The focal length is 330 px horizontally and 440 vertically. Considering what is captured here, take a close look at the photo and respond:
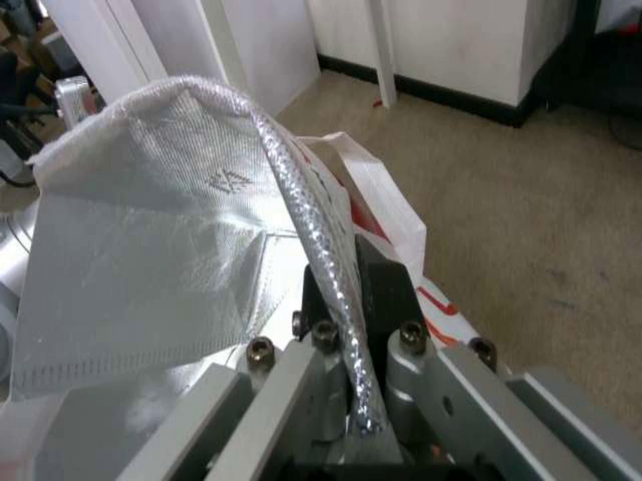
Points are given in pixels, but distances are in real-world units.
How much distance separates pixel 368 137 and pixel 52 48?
293.7 cm

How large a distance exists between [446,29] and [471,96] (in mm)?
172

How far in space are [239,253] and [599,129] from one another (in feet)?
3.38

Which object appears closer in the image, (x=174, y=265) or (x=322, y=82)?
(x=174, y=265)

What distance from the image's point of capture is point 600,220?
0.72 metres

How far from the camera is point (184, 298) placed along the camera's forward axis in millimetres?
219

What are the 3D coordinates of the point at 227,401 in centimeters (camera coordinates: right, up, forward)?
(-2.2, -2.8, 7.7)

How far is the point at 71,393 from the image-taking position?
0.21 meters

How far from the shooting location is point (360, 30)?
1.23 metres

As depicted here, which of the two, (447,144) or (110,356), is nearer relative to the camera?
(110,356)

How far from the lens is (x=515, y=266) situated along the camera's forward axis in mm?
721

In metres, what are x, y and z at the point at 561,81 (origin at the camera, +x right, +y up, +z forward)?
(0.650, 0.333, 0.875)

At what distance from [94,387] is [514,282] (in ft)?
2.45

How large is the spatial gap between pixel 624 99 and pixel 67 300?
1.10 m

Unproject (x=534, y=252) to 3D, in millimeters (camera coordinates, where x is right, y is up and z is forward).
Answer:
(476, -15, 725)

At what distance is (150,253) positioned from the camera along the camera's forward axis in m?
0.20

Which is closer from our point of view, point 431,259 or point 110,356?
point 110,356

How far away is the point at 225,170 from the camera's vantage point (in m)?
0.17

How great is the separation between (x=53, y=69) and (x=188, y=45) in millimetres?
2445

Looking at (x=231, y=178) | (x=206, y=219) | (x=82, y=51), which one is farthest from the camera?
(x=82, y=51)

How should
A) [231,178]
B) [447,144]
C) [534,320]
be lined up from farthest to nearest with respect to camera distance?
[447,144] > [534,320] > [231,178]

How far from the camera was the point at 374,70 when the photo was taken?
1277 millimetres

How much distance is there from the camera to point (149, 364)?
21.6 cm
